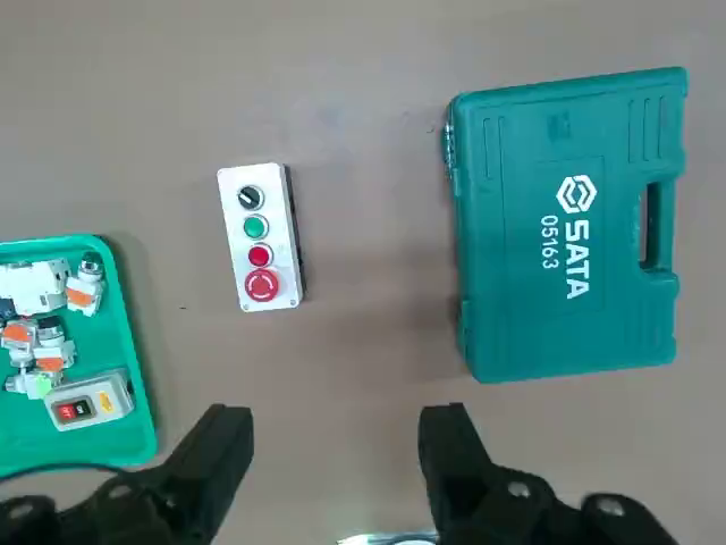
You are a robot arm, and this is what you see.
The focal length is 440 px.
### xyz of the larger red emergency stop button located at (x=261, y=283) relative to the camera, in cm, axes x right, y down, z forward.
[-11.9, 0.7, 49.8]

